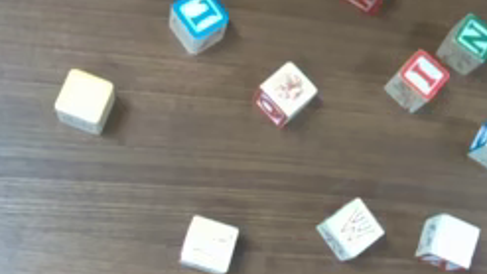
the yellow-faced cube at pixel column 87, row 95 grip opening (centimetres)	3
the yellow-faced cube at pixel column 87, row 95 distance from lens (centimetres)	42
